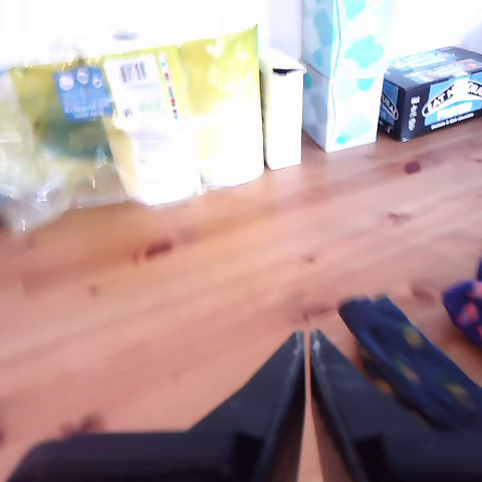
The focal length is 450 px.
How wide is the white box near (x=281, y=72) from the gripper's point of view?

Just about 59 mm.

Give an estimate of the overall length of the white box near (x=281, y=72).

167 mm, roughly.

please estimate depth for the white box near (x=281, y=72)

641 mm from the camera.

